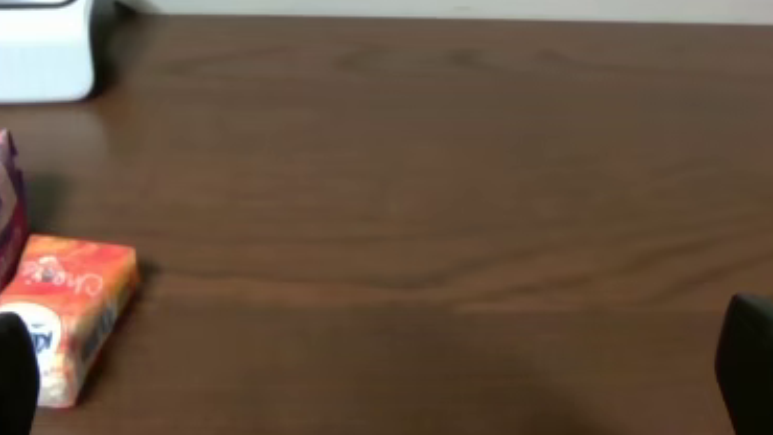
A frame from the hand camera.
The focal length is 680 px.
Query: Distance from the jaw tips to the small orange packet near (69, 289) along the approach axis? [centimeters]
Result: Roughly 15.1 centimeters.
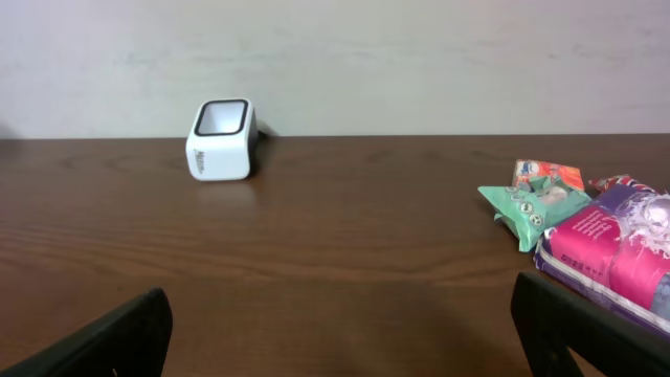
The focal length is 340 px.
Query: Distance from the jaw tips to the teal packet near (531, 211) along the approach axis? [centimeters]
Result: Roughly 22.8 centimeters.
